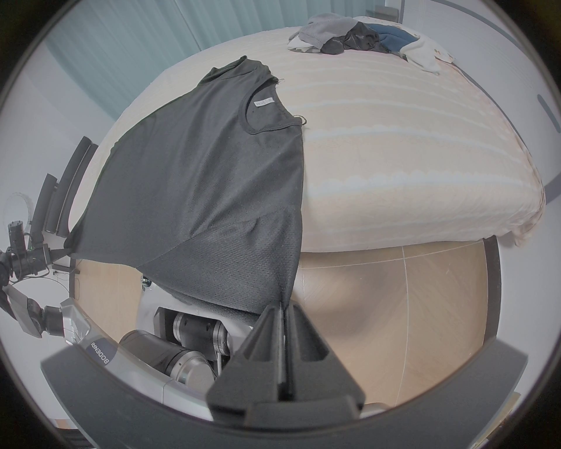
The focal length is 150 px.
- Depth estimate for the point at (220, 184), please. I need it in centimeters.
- Around 17.1 centimeters.
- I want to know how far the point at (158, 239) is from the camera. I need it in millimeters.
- The camera is 173 millimeters from the point at (158, 239).
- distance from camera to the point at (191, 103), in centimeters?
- Depth: 25.9 centimeters.
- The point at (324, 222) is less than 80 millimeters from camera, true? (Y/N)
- N
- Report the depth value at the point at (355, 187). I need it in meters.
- Depth: 0.154 meters.
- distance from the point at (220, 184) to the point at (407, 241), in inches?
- Estimated: 13.9 inches.
